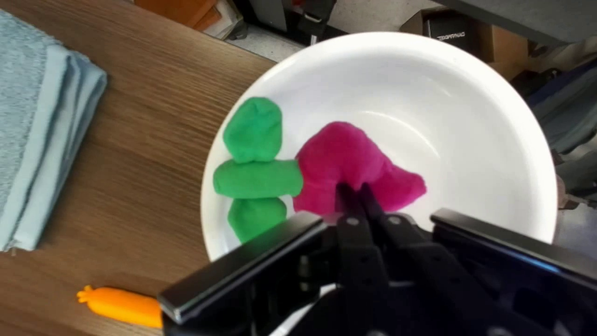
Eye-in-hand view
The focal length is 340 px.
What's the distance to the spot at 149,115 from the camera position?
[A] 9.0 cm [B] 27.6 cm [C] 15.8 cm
B
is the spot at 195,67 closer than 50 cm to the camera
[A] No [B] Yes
B
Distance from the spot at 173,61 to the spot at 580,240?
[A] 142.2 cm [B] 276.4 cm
A
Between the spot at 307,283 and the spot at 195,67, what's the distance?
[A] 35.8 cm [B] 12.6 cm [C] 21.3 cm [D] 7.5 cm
C
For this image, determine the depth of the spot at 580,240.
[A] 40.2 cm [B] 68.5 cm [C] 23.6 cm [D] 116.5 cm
D
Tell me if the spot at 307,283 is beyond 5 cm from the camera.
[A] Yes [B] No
A
